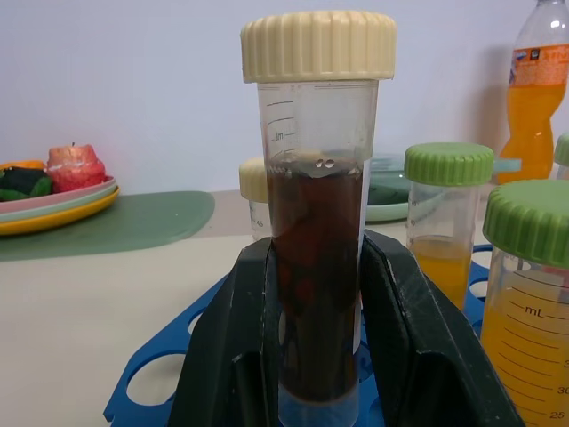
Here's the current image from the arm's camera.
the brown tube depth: 0.084m
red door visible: Nope
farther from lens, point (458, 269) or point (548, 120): Point (548, 120)
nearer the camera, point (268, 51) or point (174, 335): Point (268, 51)
